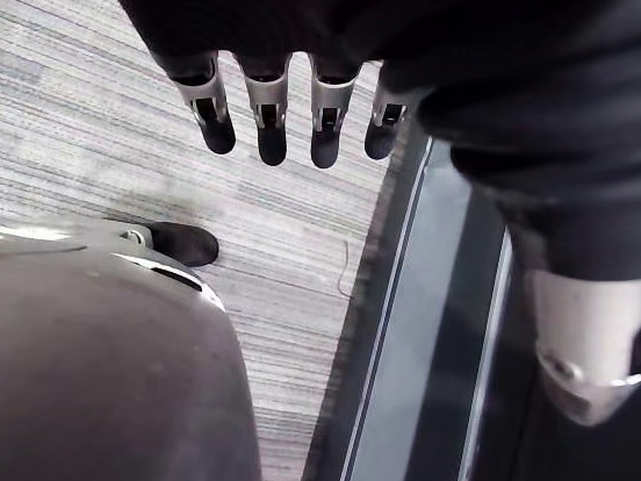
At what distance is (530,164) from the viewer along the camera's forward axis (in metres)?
0.07

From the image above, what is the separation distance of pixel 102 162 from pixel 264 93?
1.642ft

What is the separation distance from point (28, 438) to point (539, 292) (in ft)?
0.38

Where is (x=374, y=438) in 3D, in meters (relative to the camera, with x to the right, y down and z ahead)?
(0.079, 0.290, 0.519)

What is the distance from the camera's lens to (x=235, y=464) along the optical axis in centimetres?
10.3

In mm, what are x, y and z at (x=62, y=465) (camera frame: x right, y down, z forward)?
(-53, 46, 70)

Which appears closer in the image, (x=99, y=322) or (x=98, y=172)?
(x=99, y=322)

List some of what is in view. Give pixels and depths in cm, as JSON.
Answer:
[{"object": "floor", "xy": [70, 93], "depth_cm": 51.4}]

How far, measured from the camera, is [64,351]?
89mm

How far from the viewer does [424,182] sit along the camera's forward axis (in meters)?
0.57

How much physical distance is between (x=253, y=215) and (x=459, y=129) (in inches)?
21.66

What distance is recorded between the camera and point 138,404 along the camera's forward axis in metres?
0.09

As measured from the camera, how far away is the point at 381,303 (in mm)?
550

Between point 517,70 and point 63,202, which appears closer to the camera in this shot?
point 517,70

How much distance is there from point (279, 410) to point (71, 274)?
580 mm

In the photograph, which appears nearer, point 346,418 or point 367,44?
point 367,44

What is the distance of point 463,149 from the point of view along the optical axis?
3.13 inches

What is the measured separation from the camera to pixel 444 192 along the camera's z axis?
584 mm
